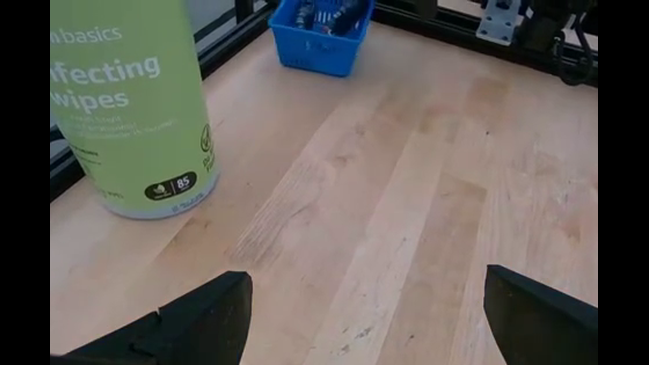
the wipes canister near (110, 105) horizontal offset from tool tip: Left 14.7 cm.
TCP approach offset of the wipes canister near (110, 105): 14.0 cm.
